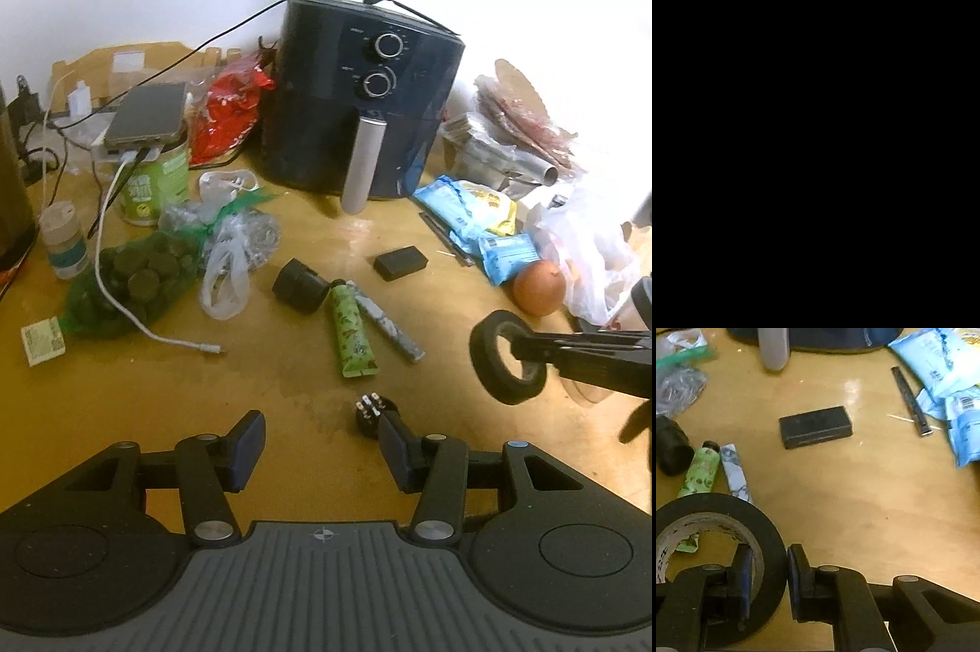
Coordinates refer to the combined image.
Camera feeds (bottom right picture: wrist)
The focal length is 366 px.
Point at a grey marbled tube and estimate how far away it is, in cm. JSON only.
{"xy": [736, 475], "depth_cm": 33.0}
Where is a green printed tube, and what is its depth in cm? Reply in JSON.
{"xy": [703, 470], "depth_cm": 32.3}
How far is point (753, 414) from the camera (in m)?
0.395
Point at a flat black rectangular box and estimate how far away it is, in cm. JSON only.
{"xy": [815, 427], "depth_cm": 35.0}
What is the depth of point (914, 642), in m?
0.069
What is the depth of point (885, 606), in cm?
8.8
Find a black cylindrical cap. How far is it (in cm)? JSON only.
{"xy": [667, 446], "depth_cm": 32.7}
